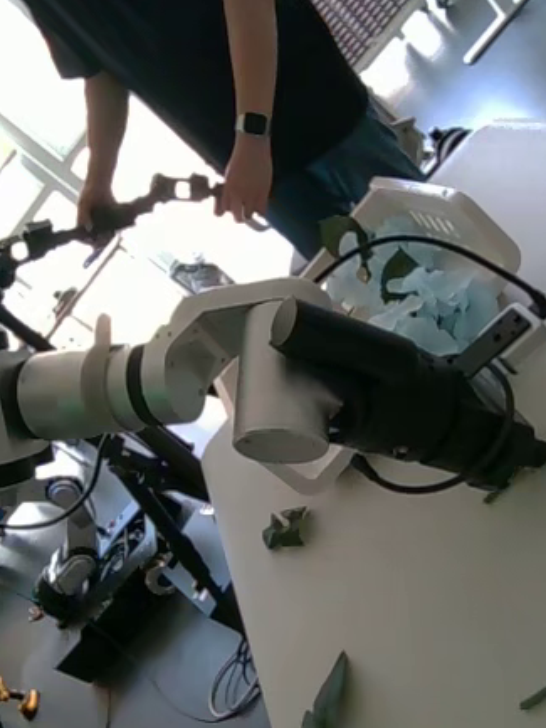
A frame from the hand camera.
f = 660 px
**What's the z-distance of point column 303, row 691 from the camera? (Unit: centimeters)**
approximately 60.7 centimeters

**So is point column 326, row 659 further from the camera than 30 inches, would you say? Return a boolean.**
false

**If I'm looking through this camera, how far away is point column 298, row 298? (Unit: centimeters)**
approximately 45.0 centimeters

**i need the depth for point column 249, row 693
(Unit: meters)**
approximately 1.792 meters

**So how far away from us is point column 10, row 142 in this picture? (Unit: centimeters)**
approximately 421.8 centimeters

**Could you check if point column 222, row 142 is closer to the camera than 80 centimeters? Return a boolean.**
false

